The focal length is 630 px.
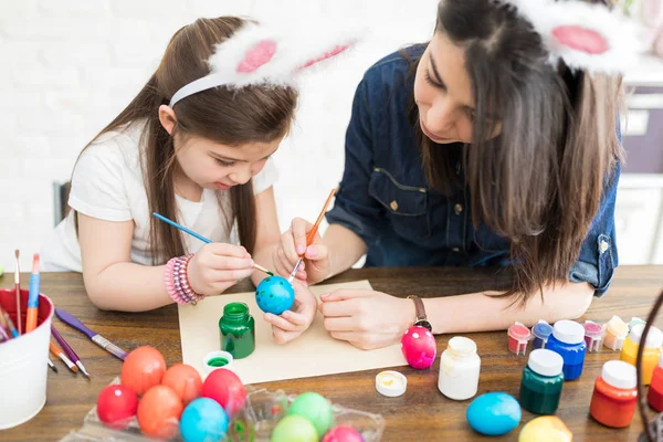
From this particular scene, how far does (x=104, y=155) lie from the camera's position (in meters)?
1.15

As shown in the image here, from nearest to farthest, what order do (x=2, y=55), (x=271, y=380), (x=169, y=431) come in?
(x=169, y=431) → (x=271, y=380) → (x=2, y=55)

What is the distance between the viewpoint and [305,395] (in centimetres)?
79

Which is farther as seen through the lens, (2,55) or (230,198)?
(2,55)

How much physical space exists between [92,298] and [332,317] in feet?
1.31

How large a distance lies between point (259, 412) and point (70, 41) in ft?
5.53

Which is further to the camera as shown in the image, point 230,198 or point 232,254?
point 230,198

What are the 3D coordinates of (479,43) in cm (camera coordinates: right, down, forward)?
(20, -24, 84)

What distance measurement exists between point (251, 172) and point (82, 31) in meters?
1.24

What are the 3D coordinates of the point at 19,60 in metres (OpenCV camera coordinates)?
(-1.02, -0.52, 2.06)

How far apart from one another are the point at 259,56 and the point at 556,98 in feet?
1.42

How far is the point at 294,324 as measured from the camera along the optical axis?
3.23ft

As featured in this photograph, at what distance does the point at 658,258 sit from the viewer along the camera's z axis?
2566 millimetres

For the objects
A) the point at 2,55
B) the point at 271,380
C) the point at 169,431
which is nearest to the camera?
the point at 169,431

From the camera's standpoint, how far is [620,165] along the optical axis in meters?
1.04

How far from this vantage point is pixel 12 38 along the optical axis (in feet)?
6.65

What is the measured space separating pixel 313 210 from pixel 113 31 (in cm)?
94

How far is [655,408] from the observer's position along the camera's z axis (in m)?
0.87

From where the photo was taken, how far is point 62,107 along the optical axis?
7.04 feet

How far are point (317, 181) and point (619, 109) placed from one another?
5.01 ft

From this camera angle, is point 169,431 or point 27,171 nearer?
point 169,431

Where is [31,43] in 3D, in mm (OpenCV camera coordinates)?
(-971, -574, 2043)

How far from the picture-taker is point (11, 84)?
2084 millimetres
